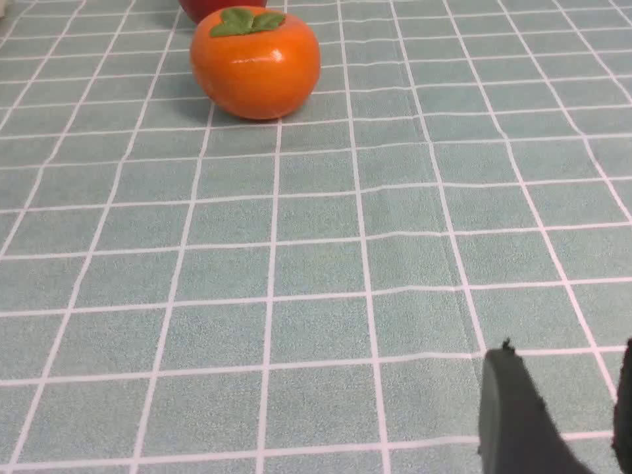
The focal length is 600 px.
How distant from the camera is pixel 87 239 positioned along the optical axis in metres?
0.332

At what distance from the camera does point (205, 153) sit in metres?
0.388

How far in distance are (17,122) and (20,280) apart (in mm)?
166

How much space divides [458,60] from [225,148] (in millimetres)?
198

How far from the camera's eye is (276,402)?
249mm

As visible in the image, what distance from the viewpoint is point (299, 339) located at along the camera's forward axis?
27.2 centimetres

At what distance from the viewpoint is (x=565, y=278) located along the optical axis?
29.0cm

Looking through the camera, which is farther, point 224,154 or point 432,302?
point 224,154

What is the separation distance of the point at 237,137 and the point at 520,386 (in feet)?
1.083

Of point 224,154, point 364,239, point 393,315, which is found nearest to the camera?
point 393,315

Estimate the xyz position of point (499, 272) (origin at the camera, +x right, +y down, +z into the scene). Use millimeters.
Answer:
(92, 18, 295)

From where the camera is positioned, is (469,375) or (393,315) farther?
(393,315)

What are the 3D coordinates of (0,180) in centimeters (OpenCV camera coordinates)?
(-19.4, -3.5, 37.8)

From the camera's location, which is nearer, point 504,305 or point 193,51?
point 504,305

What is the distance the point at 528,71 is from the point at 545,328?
0.243 m

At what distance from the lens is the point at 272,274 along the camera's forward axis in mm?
304

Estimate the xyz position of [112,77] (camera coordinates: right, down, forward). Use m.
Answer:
(-0.157, -0.123, 0.471)

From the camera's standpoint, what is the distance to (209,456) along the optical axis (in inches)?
9.18

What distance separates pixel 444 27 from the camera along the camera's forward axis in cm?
50.5

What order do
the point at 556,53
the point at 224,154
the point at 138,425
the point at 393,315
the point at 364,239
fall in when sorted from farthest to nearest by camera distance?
the point at 556,53 > the point at 224,154 > the point at 364,239 > the point at 393,315 > the point at 138,425

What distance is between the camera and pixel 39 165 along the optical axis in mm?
389

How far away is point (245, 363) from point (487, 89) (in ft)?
0.904

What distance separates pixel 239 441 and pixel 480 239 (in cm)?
16.2
